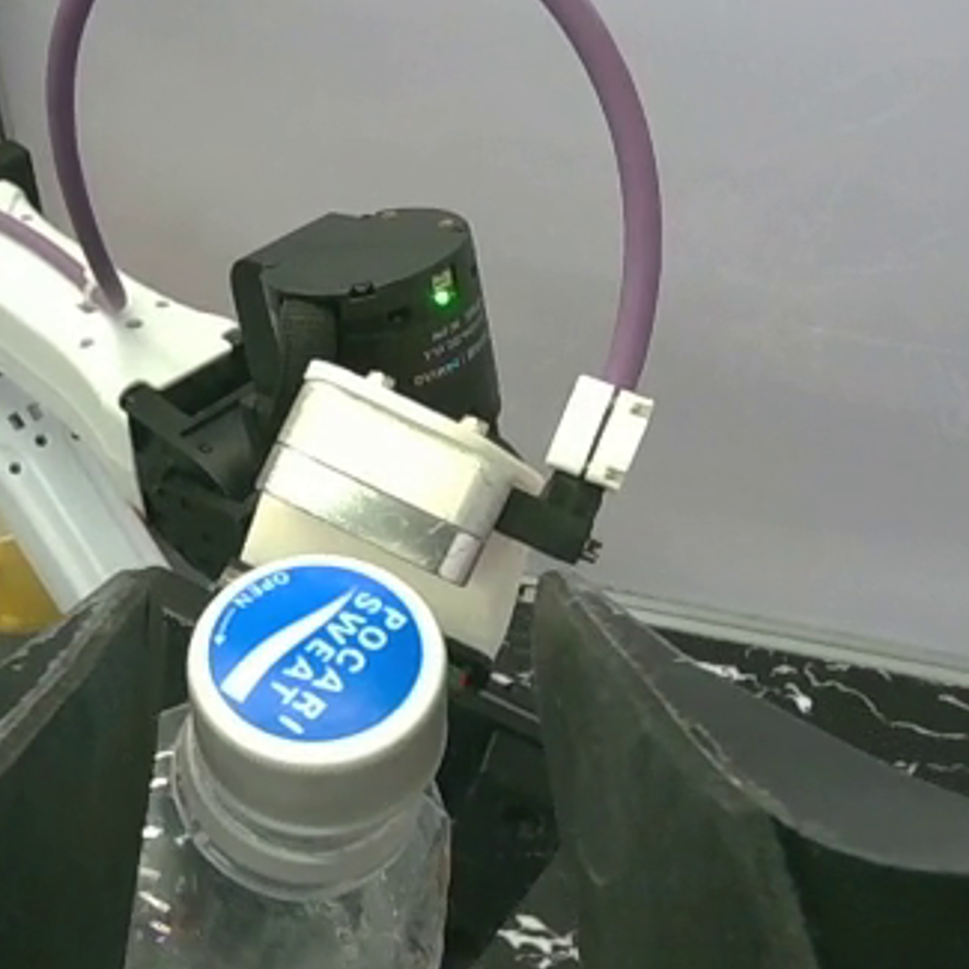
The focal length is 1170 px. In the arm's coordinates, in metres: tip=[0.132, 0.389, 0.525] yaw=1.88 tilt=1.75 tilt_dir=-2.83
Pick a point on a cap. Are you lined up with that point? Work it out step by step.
Cap: pixel (311, 752)
Spot straight below the gripper: (337, 588)
Offset right in the picture ~ -0.003 m
Offset up in the picture ~ -0.029 m
Picture right, in the arm's axes = (cos(yaw), sin(yaw)) = (cos(1.88), sin(1.88)) = (-0.304, 0.953)
Picture up, in the arm's axes = (-sin(yaw), cos(yaw)) = (-0.953, -0.304)
Move = offset right * picture right + offset up * picture up = -0.003 * (-0.304, 0.953) + (-0.029) * (-0.953, -0.304) = (0.029, 0.006) m
Goal = tip + move = (0.132, 0.389) + (0.029, 0.006) = (0.161, 0.395) m
Length of the move = sqrt(0.029**2 + 0.006**2) = 0.030 m
Lined up (within 0.02 m)? 0.030 >= 0.02, so no
